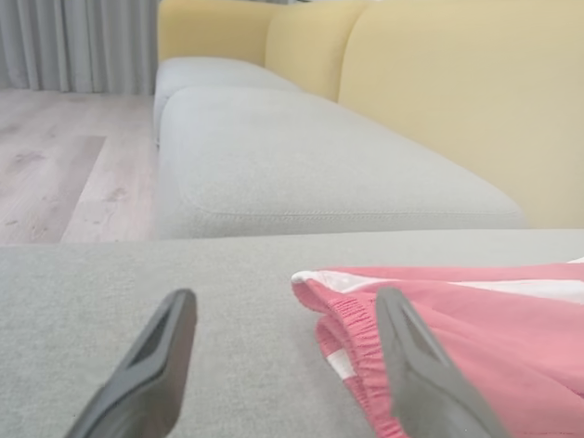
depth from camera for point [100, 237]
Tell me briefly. 123.6cm, roughly.
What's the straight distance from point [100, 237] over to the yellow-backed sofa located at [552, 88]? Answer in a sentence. I'd say 109.3cm.
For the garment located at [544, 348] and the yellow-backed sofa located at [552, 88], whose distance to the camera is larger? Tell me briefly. Looks like the yellow-backed sofa.
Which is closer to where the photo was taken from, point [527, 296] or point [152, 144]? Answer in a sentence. I'd say point [527, 296].
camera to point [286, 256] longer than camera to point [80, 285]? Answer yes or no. Yes
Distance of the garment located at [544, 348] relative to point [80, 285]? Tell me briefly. Around 29.5cm.
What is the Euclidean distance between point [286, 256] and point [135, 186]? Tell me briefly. About 137.2cm, straight-line.
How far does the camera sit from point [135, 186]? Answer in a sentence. That's 162.6cm.
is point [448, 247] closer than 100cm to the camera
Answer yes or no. Yes
